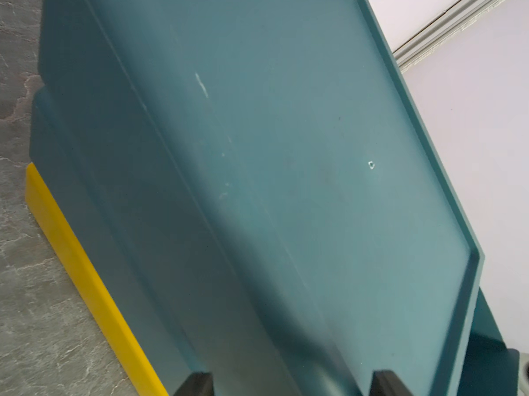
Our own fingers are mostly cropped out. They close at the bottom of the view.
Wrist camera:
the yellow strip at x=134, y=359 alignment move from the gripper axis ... Left by 0.115 meters; down by 0.103 meters.
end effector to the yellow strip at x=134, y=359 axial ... 0.094 meters.
